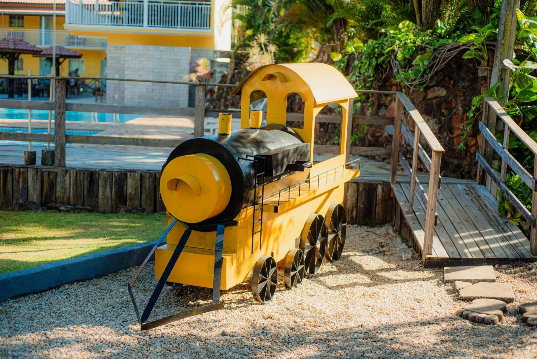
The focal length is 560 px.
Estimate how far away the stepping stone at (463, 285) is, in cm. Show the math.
Edges: (454, 291), (471, 282)
Physical span ~ 17.4 cm
Span in the image = sqrt((471 - 454)**2 + (291 - 282)**2) = 19 px
Depth = focal length * physical span / span in the image = 560 * 17.4 / 19 = 512.8 cm
